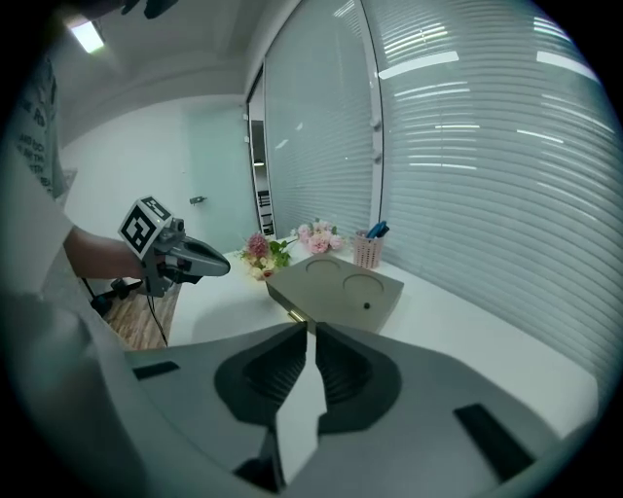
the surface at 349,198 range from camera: 546 mm
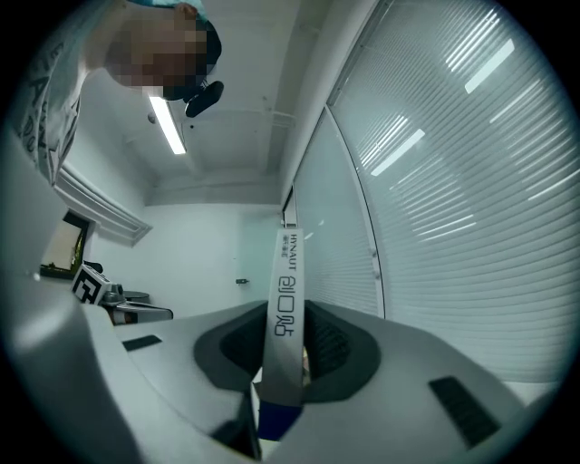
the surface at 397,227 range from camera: 448 mm
